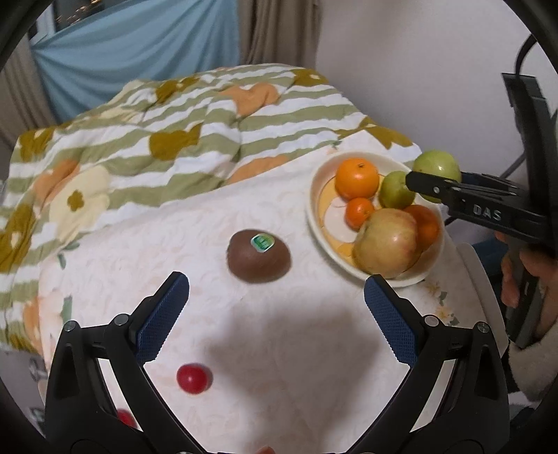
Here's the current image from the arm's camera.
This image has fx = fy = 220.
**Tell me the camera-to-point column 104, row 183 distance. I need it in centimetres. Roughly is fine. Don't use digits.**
Forty-eight centimetres

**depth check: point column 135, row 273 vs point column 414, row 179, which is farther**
Point column 135, row 273

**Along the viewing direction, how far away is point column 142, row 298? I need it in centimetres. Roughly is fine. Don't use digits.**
Twenty centimetres

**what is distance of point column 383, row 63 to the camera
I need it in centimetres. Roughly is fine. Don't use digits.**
Sixty-six centimetres

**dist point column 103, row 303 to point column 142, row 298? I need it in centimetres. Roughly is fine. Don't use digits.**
Six centimetres

